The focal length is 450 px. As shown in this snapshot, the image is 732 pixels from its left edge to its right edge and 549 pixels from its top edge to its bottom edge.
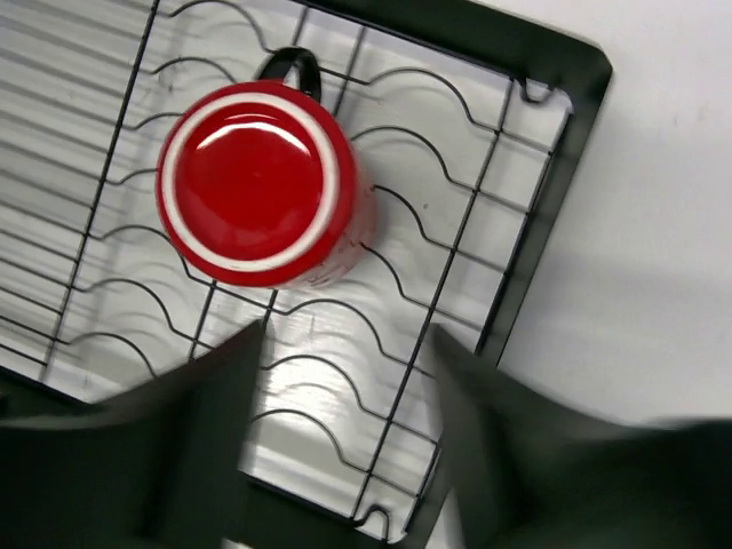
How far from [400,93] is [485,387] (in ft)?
0.707

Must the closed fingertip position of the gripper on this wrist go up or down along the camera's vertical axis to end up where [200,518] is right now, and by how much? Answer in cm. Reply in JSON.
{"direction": "down", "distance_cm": 3.0}

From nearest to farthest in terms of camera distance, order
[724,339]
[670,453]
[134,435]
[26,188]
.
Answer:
1. [670,453]
2. [134,435]
3. [724,339]
4. [26,188]

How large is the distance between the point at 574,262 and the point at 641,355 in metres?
0.069

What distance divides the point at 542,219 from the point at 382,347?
12.0cm

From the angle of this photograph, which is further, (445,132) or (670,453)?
(445,132)

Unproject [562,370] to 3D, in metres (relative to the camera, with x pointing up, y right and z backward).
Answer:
(-0.057, 0.121, -0.273)

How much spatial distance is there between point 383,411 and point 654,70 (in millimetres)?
259

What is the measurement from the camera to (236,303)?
0.281 m

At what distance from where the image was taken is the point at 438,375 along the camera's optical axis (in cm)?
11.9

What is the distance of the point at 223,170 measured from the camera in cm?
17.4

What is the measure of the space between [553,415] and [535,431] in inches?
0.59

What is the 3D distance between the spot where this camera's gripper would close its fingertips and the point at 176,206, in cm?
8.6

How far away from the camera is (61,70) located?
0.919 ft

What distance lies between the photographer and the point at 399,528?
28.9 cm

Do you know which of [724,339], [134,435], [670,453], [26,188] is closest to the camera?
[670,453]

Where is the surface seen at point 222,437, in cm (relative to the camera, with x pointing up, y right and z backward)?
(-3.6, -3.2, -10.0)

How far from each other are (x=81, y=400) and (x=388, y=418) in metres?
0.196

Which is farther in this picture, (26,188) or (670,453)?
(26,188)

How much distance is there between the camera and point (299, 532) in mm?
244

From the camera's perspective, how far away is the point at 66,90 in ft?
0.920

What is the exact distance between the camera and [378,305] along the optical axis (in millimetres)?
279

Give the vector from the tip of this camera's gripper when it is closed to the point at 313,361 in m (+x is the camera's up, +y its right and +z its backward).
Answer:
(-0.036, -0.026, -0.133)

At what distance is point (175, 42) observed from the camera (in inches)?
10.92

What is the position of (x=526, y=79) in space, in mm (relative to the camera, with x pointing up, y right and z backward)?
(112, 92, -250)

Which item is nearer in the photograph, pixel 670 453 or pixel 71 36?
pixel 670 453

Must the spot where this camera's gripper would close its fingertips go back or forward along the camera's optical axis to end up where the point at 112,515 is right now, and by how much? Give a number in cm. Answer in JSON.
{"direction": "back", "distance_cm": 8.8}
